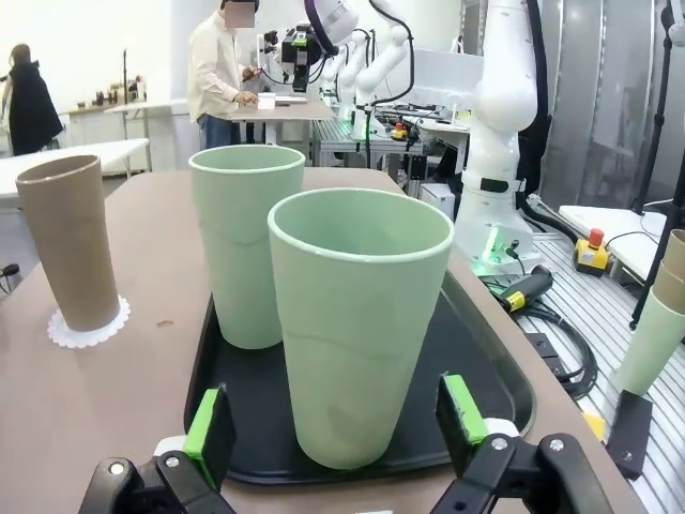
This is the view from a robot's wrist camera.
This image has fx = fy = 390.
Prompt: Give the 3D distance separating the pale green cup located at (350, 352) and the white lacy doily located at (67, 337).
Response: 308 millimeters

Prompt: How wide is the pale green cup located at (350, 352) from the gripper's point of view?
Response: 69 millimeters

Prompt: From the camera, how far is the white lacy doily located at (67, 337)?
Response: 309 millimeters

